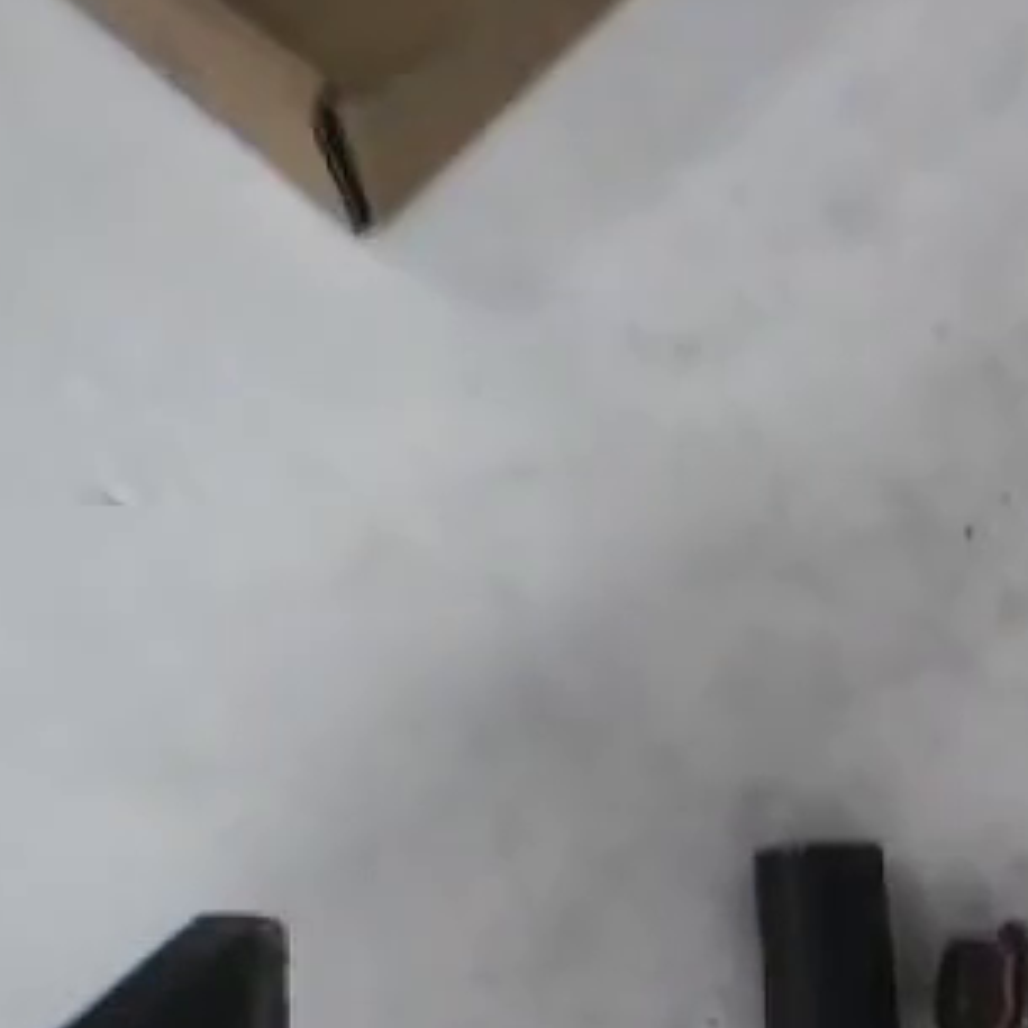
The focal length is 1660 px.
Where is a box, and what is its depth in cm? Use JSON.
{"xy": [358, 8], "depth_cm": 27.4}
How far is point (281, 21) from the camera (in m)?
0.273
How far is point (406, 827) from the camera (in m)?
0.239
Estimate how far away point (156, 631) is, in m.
0.246
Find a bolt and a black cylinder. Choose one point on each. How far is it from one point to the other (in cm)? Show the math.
Bolt: pixel (989, 972), depth ≈ 22.6 cm
Black cylinder: pixel (817, 888), depth ≈ 22.4 cm
Offset in the image plane ≈ 2.6 cm
Depth offset = 22.6 − 22.4 = 0.2 cm
Total distance = √(offset in the image plane² + depth offset²) = √(2.6² + 0.2²) = 2.6 cm
